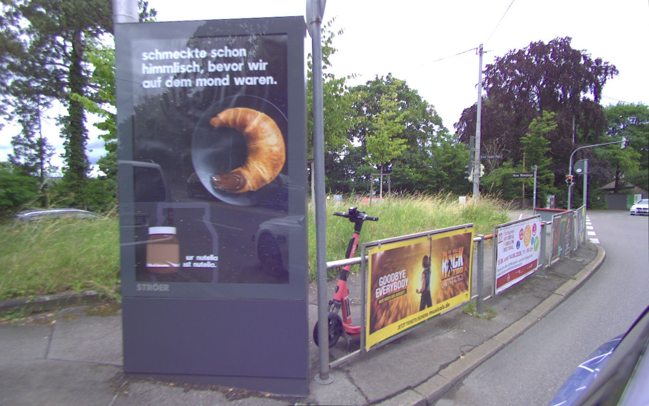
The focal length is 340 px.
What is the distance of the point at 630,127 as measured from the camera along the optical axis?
38.4 m

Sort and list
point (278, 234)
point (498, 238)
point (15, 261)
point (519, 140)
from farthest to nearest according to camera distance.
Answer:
point (519, 140), point (278, 234), point (498, 238), point (15, 261)

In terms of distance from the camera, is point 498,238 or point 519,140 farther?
point 519,140

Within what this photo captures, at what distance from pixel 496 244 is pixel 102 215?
18.9 feet

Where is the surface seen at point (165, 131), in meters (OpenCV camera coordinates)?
(-1.13, -0.47, 2.45)

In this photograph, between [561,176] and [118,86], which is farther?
[561,176]

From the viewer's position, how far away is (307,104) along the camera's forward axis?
2.58 meters

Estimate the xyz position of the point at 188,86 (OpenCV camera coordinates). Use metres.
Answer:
(-0.95, -0.78, 2.42)

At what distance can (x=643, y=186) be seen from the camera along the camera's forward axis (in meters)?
45.4

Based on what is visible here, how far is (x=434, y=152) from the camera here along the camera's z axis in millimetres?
30206

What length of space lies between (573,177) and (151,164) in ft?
117

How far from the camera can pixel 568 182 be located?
35534mm

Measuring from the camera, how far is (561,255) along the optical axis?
267 inches

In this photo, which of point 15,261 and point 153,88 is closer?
point 153,88

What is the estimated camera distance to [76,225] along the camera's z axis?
510 centimetres

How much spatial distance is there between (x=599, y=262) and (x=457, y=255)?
3.15 meters

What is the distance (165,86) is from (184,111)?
23cm

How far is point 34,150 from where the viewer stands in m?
44.0

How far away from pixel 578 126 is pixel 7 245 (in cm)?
4535

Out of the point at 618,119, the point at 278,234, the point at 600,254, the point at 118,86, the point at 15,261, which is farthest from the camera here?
the point at 618,119

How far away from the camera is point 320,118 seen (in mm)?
2664

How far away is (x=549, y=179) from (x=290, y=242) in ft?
133

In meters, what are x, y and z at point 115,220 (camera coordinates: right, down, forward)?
(-3.28, 0.33, 5.38)
